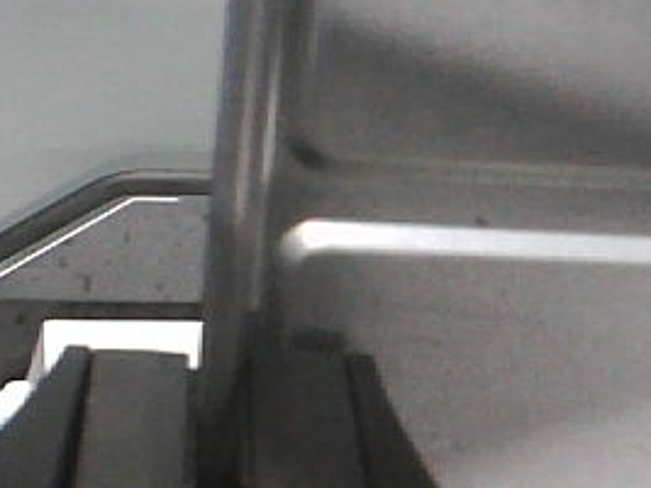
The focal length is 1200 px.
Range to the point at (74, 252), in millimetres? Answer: 929 mm
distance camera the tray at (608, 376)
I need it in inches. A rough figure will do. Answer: 7 in
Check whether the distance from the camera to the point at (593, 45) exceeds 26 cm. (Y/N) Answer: N
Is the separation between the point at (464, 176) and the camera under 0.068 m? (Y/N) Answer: N
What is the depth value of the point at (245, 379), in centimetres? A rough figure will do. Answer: 12 cm
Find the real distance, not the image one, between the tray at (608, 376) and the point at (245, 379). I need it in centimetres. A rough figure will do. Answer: 8 cm
